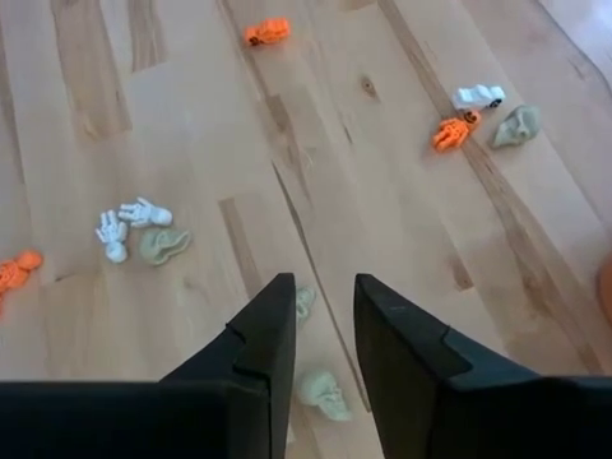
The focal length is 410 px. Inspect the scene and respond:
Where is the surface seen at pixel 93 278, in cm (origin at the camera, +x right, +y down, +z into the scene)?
(-14.1, 3.3, 26.9)

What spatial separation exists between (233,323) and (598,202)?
0.270 meters

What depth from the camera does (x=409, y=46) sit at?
0.303 metres

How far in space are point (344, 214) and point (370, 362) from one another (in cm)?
18.4

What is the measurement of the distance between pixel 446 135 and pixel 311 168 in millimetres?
90

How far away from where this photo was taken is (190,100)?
0.303m

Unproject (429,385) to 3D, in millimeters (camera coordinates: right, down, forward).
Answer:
(19, 24, 64)

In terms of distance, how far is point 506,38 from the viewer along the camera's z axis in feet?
0.980

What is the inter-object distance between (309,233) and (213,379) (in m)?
0.212

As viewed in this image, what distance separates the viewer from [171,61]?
1.032ft

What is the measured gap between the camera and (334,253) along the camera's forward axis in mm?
263

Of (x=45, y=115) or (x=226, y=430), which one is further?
(x=45, y=115)

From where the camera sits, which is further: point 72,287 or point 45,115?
point 45,115

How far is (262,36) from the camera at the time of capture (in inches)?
11.98

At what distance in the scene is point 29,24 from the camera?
337 millimetres

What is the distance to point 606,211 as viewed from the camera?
0.846 ft

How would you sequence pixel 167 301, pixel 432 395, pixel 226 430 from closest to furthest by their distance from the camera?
1. pixel 226 430
2. pixel 432 395
3. pixel 167 301

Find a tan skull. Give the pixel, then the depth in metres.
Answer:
(323,395), 0.223 metres
